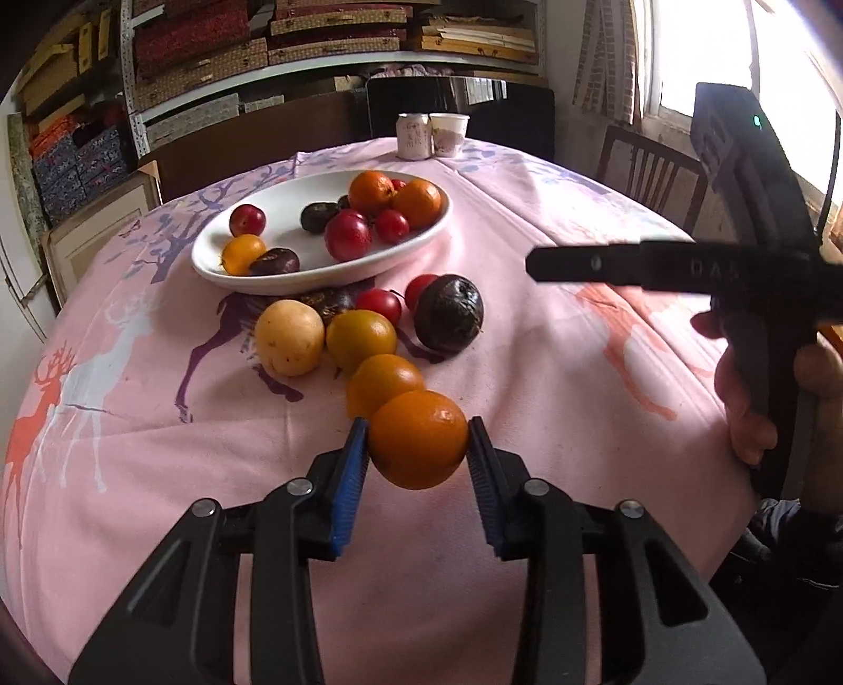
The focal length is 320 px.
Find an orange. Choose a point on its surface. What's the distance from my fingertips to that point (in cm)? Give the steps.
Where the fingertips would meet: at (416, 431), depth: about 13.1 cm
Orange: at (420, 431), depth: about 10.3 cm
Ahead = object depth - fingertip depth = 10.3 - 13.1 = -2.8 cm
Right of the fingertips: about 0.1 cm
Down from the fingertips: about -0.7 cm
Total distance = sqrt(ahead^2 + right^2 + down^2) = sqrt((-2.8)^2 + 0.1^2 + (-0.7)^2) = 2.9 cm
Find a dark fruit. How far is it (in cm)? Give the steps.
Pixel: (449, 310)
Edges: (441, 352), (458, 275)
Size in the image = sqrt((458 - 441)^2 + (352 - 275)^2) = 79 px
Actual size: about 4.5 cm
Distance from the camera = focal length * actual size / size in the image = 320 * 4.5 / 79 = 18.2 cm
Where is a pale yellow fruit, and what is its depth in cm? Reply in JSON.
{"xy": [291, 329], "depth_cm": 16.3}
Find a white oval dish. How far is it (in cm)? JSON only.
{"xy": [282, 203], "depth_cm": 34.6}
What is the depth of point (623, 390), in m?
0.16
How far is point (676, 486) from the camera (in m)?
0.11
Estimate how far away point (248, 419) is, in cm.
16.2
